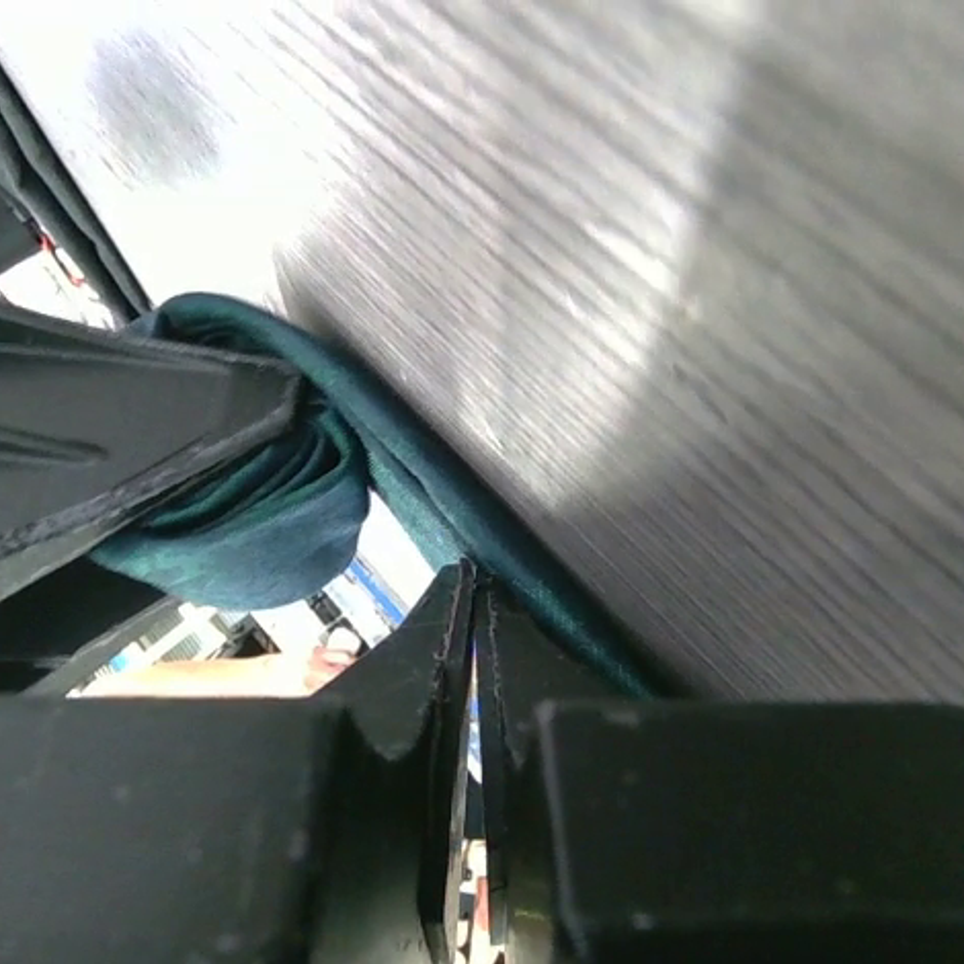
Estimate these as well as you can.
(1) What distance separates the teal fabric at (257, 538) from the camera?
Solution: 14.8 cm
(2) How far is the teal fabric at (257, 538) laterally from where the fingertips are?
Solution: 3.9 cm to the left
